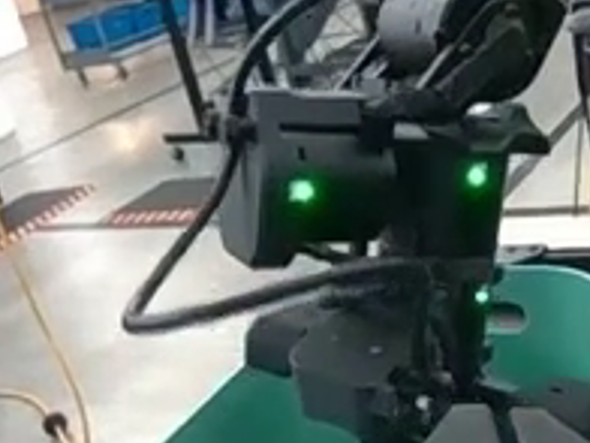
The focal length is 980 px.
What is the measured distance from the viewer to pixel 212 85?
17.494ft

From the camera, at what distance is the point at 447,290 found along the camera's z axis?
430 millimetres

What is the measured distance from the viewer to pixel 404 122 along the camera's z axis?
41.7 centimetres

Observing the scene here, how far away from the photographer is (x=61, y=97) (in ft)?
20.72

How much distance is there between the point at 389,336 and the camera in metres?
0.41

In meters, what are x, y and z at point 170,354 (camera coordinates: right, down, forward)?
(-0.365, 0.399, 2.967)

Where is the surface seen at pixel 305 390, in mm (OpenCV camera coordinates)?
(5, 73, 423)

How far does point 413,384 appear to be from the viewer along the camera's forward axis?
410 millimetres

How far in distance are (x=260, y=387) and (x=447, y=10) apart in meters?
0.25

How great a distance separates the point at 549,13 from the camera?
1.382 ft

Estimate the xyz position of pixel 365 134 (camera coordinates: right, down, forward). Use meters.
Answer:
(0.031, -0.037, 0.416)

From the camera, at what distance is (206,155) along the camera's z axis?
4899 mm

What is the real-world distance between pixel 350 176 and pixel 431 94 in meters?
0.05

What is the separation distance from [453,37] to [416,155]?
53 millimetres

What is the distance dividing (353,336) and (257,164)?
8.5 cm

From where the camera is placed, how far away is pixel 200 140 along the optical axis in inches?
199.40
